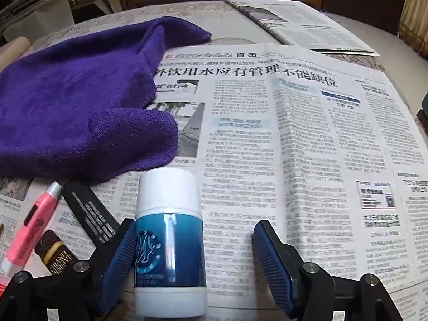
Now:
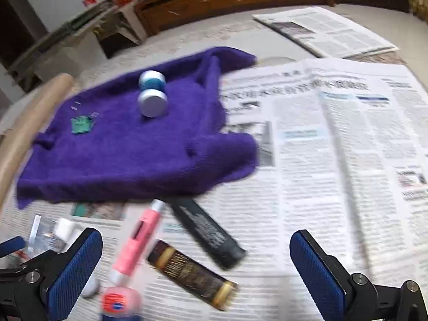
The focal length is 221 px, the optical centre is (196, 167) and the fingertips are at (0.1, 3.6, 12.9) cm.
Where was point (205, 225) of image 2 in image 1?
[96, 219]
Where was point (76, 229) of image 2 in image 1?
out of view
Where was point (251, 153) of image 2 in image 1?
[167, 138]
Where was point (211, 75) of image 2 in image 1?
[148, 44]
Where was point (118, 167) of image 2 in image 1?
[32, 140]
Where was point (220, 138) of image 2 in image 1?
[126, 114]
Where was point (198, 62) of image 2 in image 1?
[143, 32]
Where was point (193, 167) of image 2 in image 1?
[86, 146]
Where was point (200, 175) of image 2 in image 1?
[98, 158]
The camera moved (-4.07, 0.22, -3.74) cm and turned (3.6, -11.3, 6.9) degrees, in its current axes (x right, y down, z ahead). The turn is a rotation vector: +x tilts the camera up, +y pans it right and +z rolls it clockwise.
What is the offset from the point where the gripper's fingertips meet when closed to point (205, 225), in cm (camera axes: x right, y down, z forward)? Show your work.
Match in image 1: (96, 219)
Lens distortion: too large to triangulate
Estimated depth ~ 17.2 cm
Right of the camera ~ 0.7 cm
Down from the camera ~ 4.7 cm
From the fingertips = (right, down, depth) - fingertips = (0.7, 4.7, 17.2) - (0.1, 3.6, 12.9) = (0.6, 1.1, 4.3) cm
Between the fingers? no
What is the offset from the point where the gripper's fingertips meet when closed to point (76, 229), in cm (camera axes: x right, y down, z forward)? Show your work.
Match in image 1: out of view, so can't triangulate
Estimated depth ~ 19.9 cm
Right of the camera ~ -12.5 cm
Down from the camera ~ 6.4 cm
From the fingertips = (right, down, depth) - fingertips = (-12.5, 6.4, 19.9) - (0.1, 3.6, 12.9) = (-12.6, 2.8, 7.0) cm
Between the fingers? no
